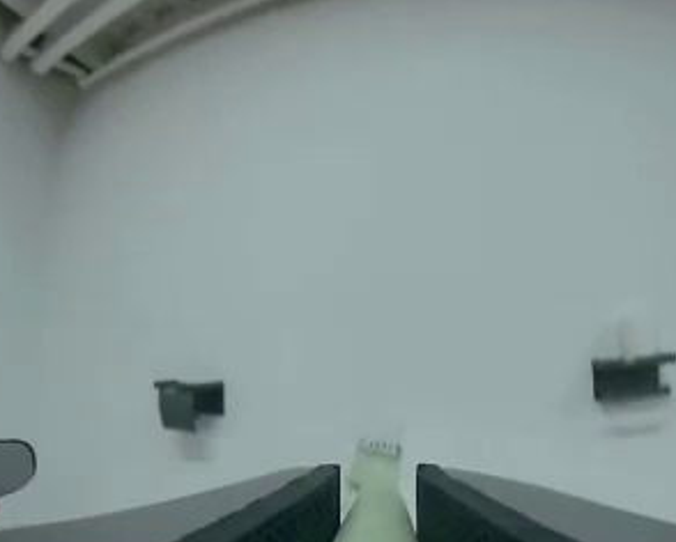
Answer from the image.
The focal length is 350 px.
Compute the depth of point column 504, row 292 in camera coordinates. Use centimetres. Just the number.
74.4

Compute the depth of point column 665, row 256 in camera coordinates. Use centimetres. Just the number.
62.7

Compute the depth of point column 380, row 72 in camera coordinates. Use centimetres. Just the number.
101.3

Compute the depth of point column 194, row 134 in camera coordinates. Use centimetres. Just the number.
121.1

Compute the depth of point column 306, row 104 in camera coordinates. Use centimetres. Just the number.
107.1

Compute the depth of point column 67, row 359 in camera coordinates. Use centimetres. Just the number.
119.2

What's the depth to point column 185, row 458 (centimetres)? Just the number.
90.9

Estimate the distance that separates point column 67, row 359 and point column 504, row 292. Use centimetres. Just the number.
156.5

